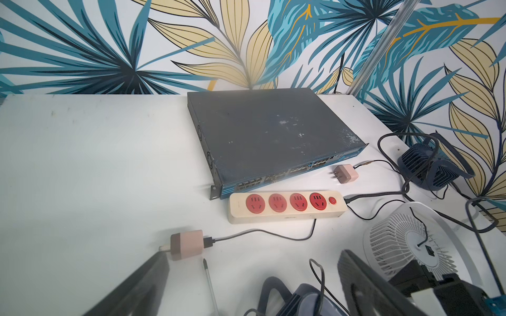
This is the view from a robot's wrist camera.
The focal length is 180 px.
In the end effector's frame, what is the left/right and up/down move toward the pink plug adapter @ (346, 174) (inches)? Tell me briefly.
You'd move 9.3 in to the right and 5.9 in down.
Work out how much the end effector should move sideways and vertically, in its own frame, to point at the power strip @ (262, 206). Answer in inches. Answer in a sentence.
Move the gripper 0.7 in to the right and 5.5 in down.
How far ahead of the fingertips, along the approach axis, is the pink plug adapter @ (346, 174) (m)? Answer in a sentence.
Counting only the direction the gripper points, the pink plug adapter @ (346, 174) is ahead of the jaw tips by 0.316 m.
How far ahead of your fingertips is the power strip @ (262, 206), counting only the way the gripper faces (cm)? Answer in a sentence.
Ignoring sideways offset, the power strip @ (262, 206) is ahead of the fingertips along the approach axis by 19.3 cm.
